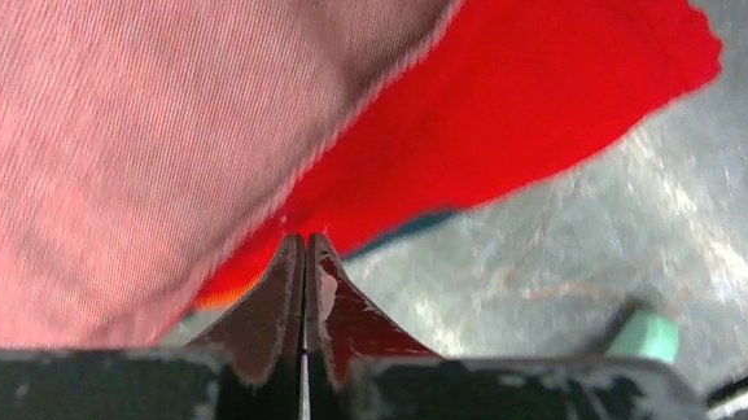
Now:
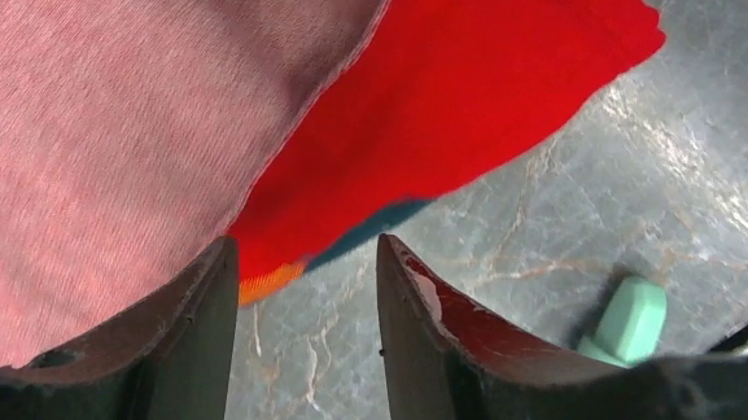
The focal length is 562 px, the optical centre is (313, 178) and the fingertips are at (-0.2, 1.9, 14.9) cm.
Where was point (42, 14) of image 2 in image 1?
out of view
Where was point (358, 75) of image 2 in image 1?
[420, 71]
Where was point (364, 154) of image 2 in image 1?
[407, 155]
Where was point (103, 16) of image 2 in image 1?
out of view
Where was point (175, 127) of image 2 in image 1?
[222, 104]
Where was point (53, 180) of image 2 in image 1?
[79, 149]
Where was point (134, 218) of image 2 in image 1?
[161, 199]
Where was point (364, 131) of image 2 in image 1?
[411, 131]
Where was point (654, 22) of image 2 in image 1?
[715, 52]
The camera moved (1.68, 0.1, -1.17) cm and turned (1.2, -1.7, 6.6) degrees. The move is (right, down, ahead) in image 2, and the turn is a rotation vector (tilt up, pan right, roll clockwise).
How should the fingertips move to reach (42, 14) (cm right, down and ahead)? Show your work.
Match in image 1: out of view, so can't triangulate
Depth ≈ 13.6 cm
Right of the camera = (x - centre x) × depth / focal length = (42 - 313) × 13.6 / 562 = -6.6 cm
Down from the camera = (y - centre y) × depth / focal length = (14 - 178) × 13.6 / 562 = -4.0 cm
Offset = (right, down, depth) - fingertips = (-6.6, -4.0, 13.6) - (-0.2, 1.9, 14.9) = (-6.4, -5.9, -1.3) cm
Would closing now pinch that exact spot? no
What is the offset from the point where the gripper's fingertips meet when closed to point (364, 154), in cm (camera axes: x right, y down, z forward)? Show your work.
Match in image 1: (407, 155)
Lens distortion: small
Corrected for the turn = (407, 155) rotated by (-1.2, 1.7, -6.6) degrees = (421, 155)
Disparity in x = 421 - 364 = 57 px
Pixels from centre = 421 - 313 = 108 px
Depth = (focal length × move right - pixels from centre × move ahead) / disparity = (562 × 1.68 - 108 × (-1.17)) / 57 = (944.16 - (-126.36)) / 57 = 1070.52 / 57 = 18.8 cm
Right of the camera = (x - centre x) × depth / focal length = (364 - 313) × 18.8 / 562 = 1.7 cm
Down from the camera = (y - centre y) × depth / focal length = (154 - 178) × 18.8 / 562 = -0.8 cm
Offset = (right, down, depth) - fingertips = (1.7, -0.8, 18.8) - (-0.2, 1.9, 14.9) = (1.9, -2.7, 3.9) cm
Would closing now pinch that exact spot? no
